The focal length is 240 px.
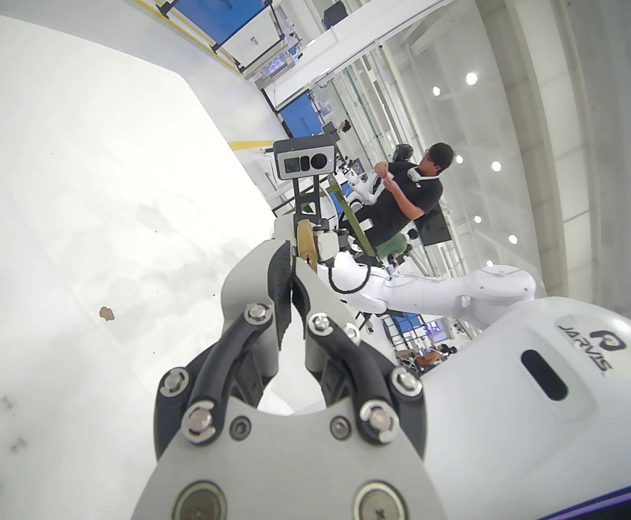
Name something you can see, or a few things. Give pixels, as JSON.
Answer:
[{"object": "keyhole", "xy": [308, 256]}]

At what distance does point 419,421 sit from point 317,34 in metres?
6.256

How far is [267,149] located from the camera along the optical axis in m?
3.711

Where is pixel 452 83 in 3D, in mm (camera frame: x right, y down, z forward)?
(2856, -3318, 4103)

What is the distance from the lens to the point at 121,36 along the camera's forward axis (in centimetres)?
149.7

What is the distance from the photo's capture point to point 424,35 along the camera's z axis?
391.4 centimetres

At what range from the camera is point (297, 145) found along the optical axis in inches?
9.57

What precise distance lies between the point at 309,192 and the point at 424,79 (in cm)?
608.6

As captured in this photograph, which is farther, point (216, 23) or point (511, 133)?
point (511, 133)

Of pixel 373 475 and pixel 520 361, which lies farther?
pixel 520 361

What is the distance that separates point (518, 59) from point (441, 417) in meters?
5.169

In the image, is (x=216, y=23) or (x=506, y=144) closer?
(x=216, y=23)

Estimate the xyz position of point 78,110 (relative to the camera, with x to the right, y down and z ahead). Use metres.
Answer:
(-0.271, -0.188, 0.265)

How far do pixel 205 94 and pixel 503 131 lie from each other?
15.840ft

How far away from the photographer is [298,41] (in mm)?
4219

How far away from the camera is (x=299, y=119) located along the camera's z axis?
5.137 metres

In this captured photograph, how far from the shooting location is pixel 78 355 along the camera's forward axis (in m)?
0.174

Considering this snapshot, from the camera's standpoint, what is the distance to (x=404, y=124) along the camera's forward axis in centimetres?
510.2
